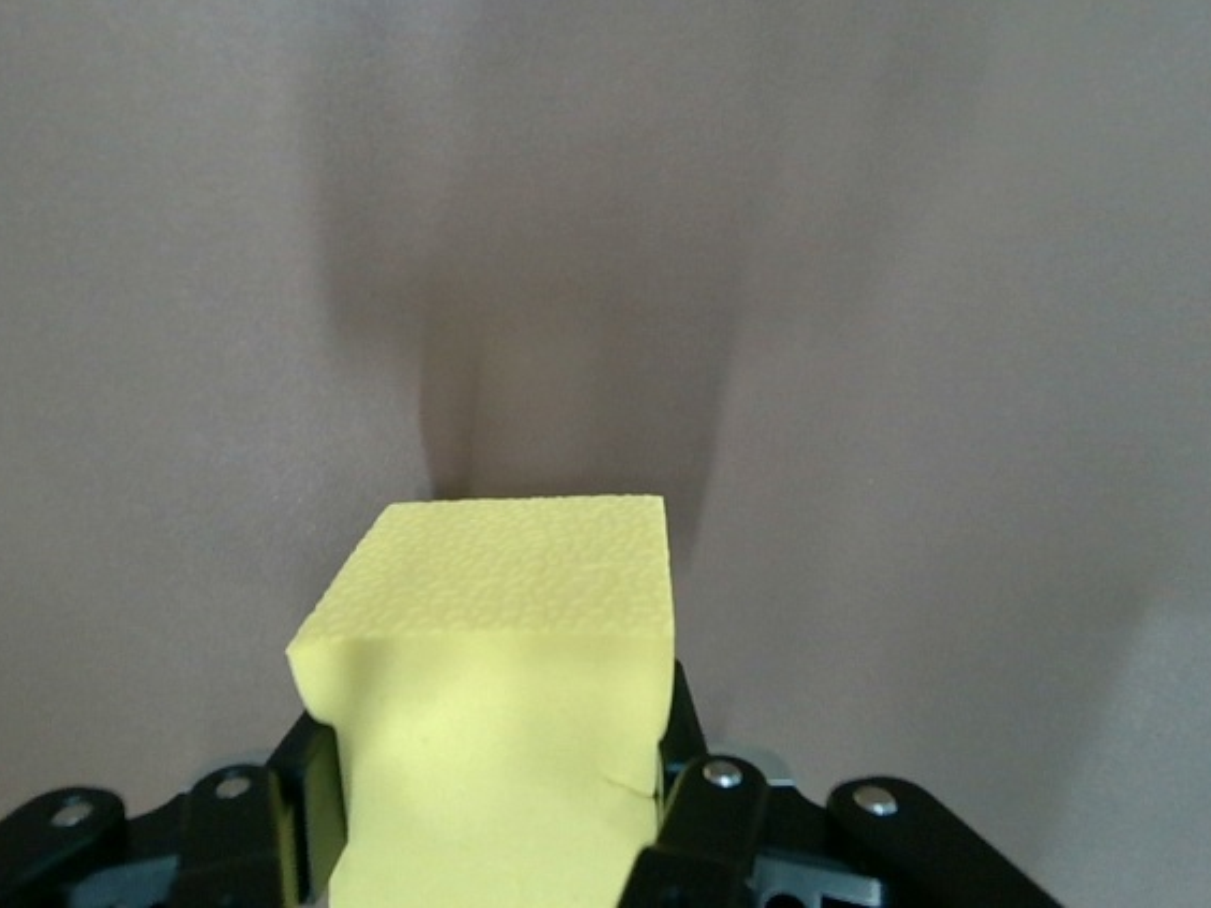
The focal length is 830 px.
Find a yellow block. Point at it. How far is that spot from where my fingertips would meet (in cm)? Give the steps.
Where the fingertips would meet: at (506, 698), depth ≈ 16.4 cm
Yellow block: at (486, 651), depth ≈ 11.9 cm
Forward = object depth - fingertip depth = 11.9 - 16.4 = -4.5 cm
Right of the fingertips ≈ 0.0 cm
Down from the fingertips ≈ -2.3 cm
Total distance = sqrt(forward^2 + right^2 + down^2) = sqrt((-4.5)^2 + 0.0^2 + (-2.3)^2) = 5.1 cm
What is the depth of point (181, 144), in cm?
17.3
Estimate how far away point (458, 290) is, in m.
0.190
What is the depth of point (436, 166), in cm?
18.0
